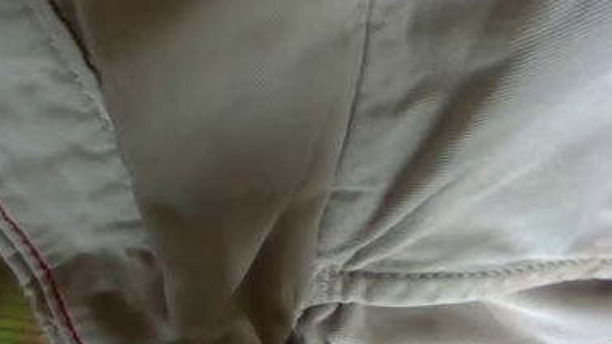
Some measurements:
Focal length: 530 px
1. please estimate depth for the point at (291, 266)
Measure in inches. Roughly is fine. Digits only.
5
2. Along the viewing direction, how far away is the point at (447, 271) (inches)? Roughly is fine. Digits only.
6
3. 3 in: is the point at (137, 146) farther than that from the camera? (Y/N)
Y
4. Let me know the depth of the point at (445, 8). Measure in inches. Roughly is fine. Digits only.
5
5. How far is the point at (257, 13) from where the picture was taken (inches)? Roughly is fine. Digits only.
4
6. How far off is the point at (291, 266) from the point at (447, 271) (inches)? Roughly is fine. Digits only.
2
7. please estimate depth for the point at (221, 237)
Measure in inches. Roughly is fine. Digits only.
5
